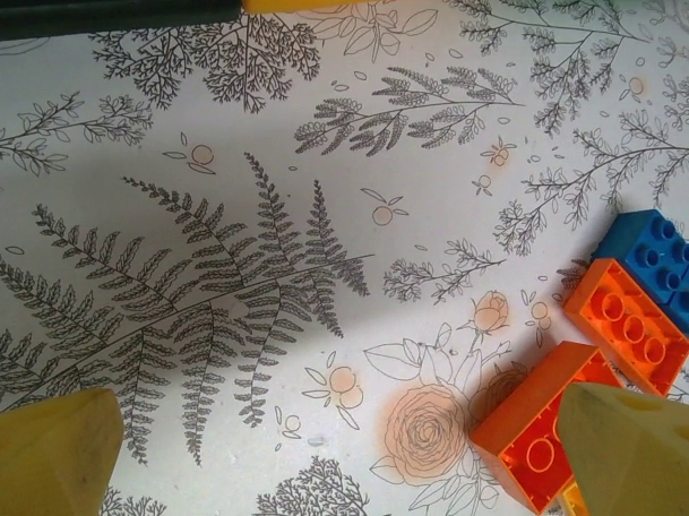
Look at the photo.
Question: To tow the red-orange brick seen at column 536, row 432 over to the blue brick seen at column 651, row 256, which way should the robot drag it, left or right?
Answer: Right

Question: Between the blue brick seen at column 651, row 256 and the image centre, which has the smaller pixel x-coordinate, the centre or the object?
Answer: The centre

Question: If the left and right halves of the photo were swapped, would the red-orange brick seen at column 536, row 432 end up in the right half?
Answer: No

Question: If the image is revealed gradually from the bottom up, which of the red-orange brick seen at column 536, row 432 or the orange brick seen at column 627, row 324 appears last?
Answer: The orange brick

